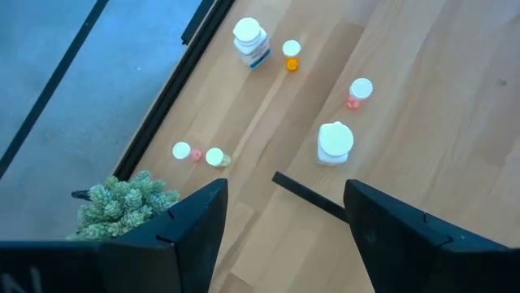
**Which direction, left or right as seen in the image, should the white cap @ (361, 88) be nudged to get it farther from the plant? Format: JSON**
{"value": "right"}

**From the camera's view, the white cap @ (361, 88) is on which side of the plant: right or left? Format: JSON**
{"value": "right"}

